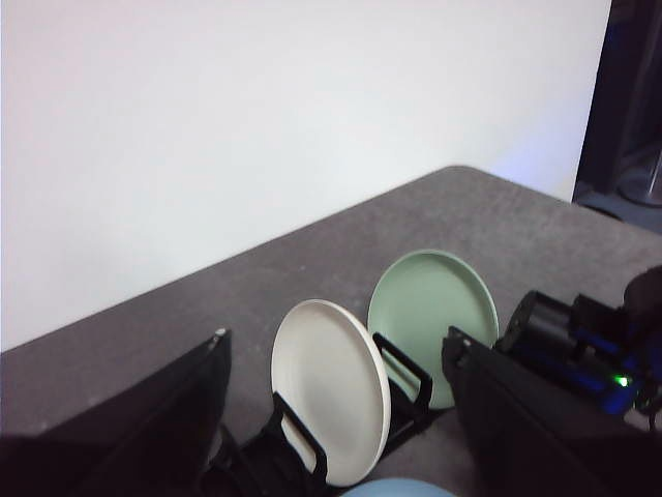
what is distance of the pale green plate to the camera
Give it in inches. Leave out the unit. 24
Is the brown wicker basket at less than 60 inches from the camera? can't see any brown wicker basket
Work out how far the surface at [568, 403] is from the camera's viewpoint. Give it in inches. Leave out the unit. 4
